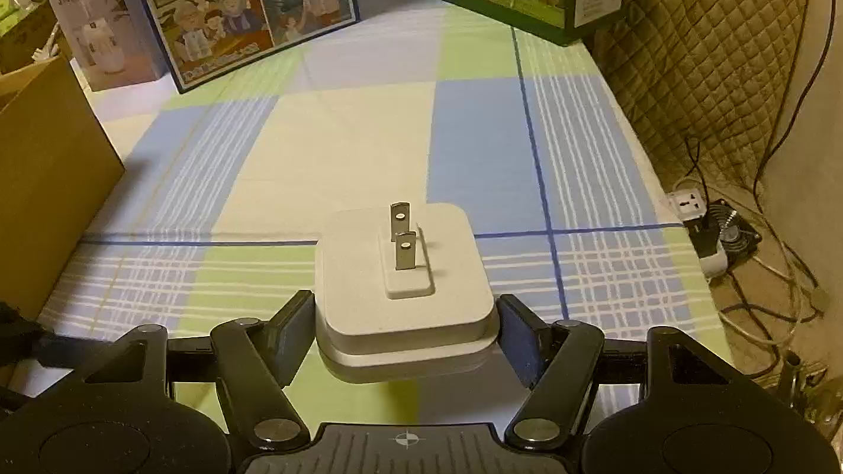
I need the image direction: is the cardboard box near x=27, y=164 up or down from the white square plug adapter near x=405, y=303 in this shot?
up
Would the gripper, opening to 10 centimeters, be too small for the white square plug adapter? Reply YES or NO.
NO
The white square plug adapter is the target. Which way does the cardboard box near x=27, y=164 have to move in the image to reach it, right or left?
right
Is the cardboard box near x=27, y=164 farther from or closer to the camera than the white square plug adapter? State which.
farther
